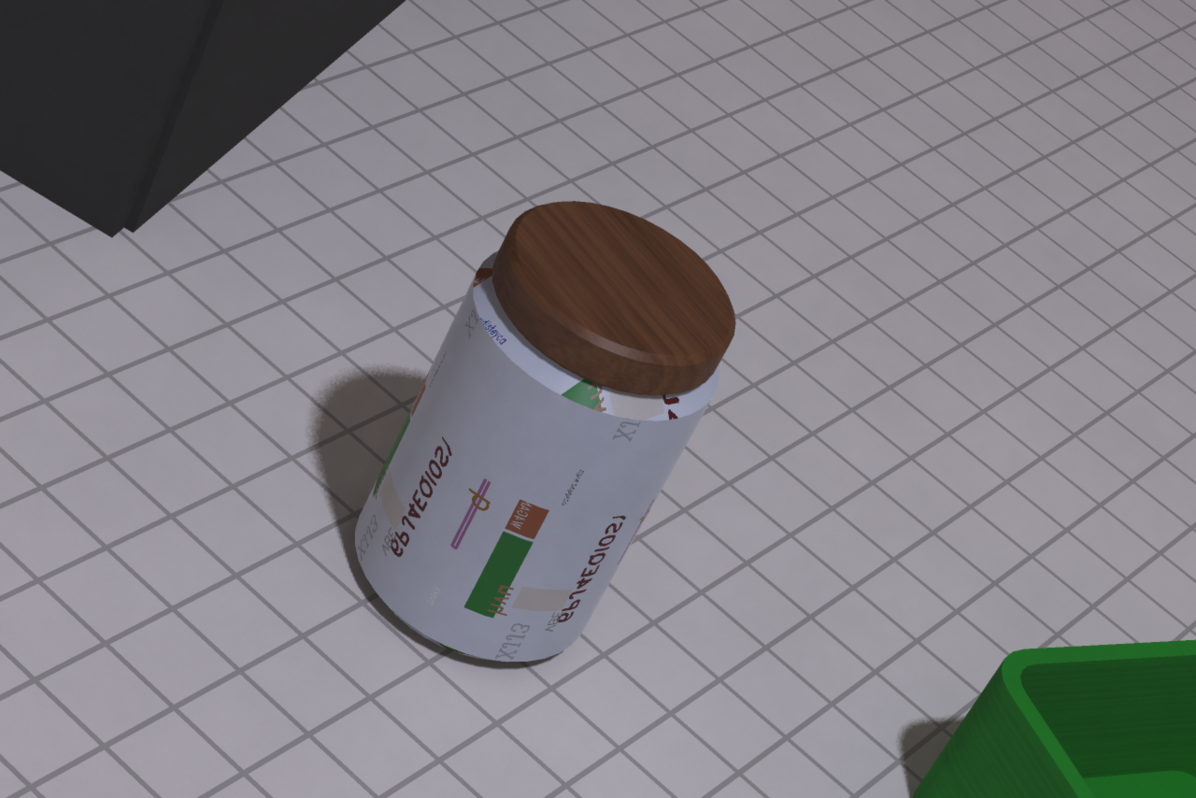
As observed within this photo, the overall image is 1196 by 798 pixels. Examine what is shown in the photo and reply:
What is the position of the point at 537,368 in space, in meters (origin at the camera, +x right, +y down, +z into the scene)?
(-0.017, -0.008, 0.830)

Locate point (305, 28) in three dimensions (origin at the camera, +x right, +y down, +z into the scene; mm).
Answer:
(-103, -130, 1048)

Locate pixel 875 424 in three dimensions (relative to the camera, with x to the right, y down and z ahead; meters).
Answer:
(0.100, 0.009, 1.077)

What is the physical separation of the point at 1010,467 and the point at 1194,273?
213 millimetres

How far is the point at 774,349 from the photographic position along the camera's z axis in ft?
3.569

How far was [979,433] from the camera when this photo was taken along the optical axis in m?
1.100

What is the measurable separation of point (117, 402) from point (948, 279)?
387 mm

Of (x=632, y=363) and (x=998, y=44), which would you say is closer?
(x=632, y=363)

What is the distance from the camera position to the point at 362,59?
112.6 centimetres

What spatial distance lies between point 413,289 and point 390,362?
0.045 metres

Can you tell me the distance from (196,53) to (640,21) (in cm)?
32.7

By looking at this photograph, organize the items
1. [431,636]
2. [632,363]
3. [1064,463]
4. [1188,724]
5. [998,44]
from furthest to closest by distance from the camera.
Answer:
[998,44]
[1064,463]
[1188,724]
[431,636]
[632,363]

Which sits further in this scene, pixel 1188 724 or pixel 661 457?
pixel 1188 724

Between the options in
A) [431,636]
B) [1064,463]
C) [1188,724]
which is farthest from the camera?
[1064,463]

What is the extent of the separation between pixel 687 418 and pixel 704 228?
294 millimetres

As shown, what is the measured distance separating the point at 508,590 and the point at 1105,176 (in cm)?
51.6

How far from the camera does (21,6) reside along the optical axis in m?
0.951

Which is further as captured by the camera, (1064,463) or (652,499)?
(1064,463)

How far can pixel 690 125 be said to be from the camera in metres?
1.186

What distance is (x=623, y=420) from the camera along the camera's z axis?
0.833m

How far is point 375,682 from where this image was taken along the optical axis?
86.9cm

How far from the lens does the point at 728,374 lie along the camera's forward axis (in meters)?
1.064

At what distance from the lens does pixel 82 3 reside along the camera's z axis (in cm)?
94.2
